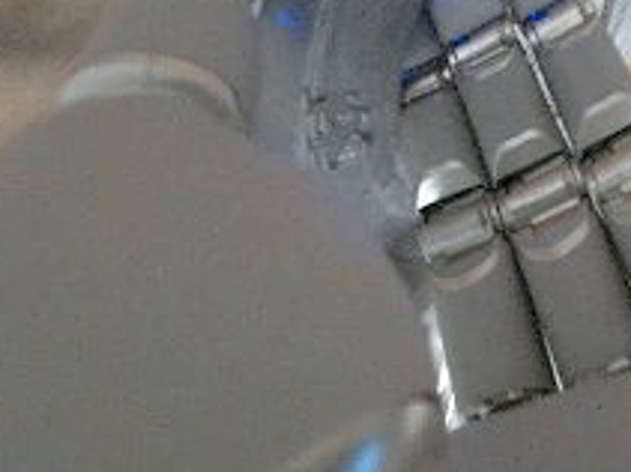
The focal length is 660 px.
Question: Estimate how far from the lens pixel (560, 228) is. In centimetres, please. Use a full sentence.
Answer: The camera sees pixel (560, 228) at a depth of 9.9 cm.

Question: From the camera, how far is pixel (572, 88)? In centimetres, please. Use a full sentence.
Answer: Along the camera's viewing axis, pixel (572, 88) is 10.4 cm out.

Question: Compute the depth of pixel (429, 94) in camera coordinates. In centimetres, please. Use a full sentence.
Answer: Looking through the camera, pixel (429, 94) is about 12.2 cm away.

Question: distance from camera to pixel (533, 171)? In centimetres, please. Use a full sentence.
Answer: The estimated depth of pixel (533, 171) from the camera is 10.3 cm.

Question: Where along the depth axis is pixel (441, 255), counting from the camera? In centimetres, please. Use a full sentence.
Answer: Pixel (441, 255) sits 10.7 cm from the camera.

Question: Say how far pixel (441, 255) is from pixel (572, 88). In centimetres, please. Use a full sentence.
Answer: Measured in 3D, the distance from pixel (441, 255) to pixel (572, 88) is 3.4 cm.

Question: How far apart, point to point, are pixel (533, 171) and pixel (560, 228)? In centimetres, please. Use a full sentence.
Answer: The real-world distance between pixel (533, 171) and pixel (560, 228) is approximately 1.0 cm.

